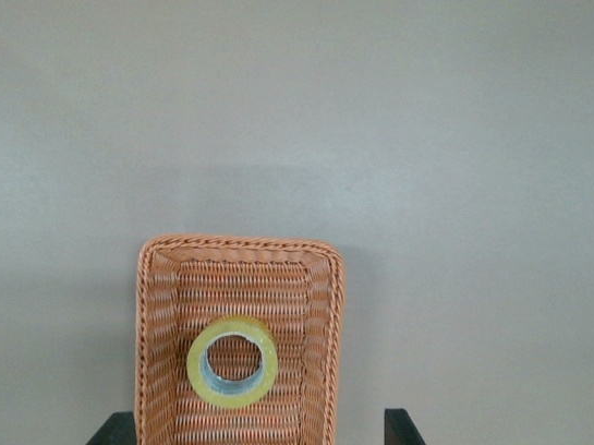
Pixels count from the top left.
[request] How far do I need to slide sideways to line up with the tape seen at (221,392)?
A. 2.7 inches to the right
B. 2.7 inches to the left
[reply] B
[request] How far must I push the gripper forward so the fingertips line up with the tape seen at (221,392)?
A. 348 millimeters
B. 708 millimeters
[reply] A
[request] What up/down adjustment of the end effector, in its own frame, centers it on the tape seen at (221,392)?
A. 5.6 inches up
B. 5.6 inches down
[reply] B
